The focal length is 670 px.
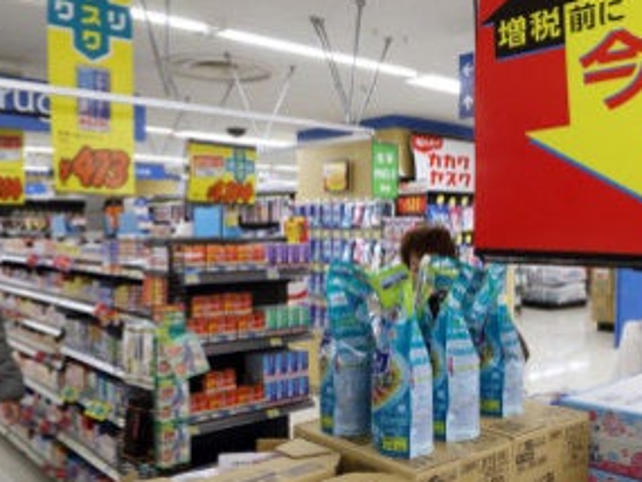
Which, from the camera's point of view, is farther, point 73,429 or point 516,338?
point 73,429

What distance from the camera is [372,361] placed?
5.10 ft

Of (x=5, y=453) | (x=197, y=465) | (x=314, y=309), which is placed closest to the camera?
(x=197, y=465)

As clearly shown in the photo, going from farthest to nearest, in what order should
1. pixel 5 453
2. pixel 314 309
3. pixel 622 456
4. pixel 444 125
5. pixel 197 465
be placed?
pixel 444 125 > pixel 314 309 > pixel 5 453 > pixel 197 465 > pixel 622 456

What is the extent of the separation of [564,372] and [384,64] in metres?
4.33

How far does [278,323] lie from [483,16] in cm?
325

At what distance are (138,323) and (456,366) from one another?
2869 mm

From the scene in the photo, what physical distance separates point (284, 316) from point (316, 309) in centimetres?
307

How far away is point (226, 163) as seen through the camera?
855 cm

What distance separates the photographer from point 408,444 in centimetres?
139

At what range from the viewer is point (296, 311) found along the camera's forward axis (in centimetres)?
438

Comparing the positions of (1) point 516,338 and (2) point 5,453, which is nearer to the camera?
(1) point 516,338

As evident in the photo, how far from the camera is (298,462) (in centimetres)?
152

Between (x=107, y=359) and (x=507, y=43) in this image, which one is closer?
(x=507, y=43)

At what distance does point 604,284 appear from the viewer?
9976 millimetres

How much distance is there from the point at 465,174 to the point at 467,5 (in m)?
3.76

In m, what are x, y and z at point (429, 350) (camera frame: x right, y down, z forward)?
(0.25, 0.25, 1.51)

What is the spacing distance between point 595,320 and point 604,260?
1023 centimetres

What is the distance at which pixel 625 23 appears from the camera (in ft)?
3.42

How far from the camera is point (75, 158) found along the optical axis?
5553 millimetres

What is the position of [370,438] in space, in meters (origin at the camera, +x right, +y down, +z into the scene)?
(0.12, 0.46, 1.57)

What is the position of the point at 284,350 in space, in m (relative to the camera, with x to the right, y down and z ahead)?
(-0.21, 0.71, 4.46)

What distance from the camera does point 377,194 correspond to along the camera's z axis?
8.85 m
